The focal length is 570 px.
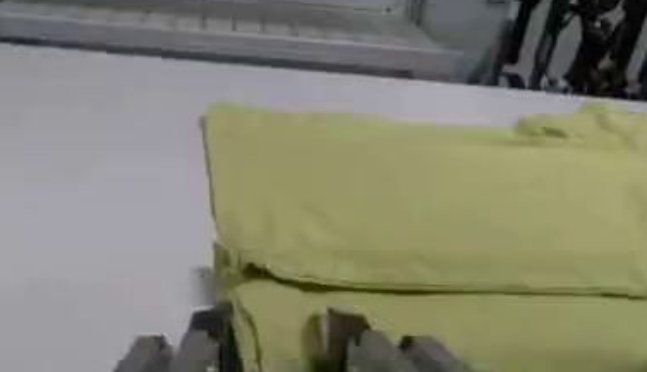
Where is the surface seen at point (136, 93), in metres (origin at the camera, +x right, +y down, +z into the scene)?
(-0.134, -0.066, 0.390)

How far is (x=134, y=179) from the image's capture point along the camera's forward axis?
28.4 centimetres

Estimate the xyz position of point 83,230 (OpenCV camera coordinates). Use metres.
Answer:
(-0.106, 0.020, 0.237)

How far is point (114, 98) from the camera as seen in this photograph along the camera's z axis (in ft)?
1.229

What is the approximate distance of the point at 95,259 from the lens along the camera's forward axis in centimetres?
22.1

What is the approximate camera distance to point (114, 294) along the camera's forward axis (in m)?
0.206

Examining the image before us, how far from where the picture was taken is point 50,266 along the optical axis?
0.212 metres

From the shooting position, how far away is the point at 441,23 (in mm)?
1144

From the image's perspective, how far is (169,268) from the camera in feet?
0.737

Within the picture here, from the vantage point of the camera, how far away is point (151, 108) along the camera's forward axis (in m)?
0.369

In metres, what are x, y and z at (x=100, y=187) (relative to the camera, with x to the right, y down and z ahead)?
(-0.111, 0.001, 0.270)

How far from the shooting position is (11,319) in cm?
18.4

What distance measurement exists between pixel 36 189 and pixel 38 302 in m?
0.084
